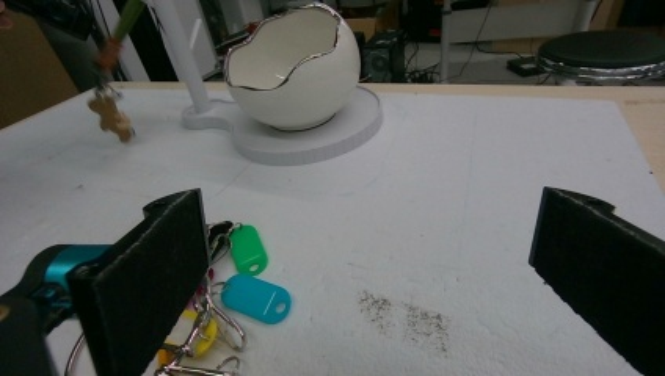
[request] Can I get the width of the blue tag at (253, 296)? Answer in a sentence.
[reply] I'd estimate 2.0 centimeters.
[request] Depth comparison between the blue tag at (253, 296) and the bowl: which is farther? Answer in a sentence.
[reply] The farther one is the bowl.
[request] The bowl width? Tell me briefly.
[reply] roughly 12.2 centimeters
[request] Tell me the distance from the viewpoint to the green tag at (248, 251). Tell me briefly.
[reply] About 23.1 centimeters.
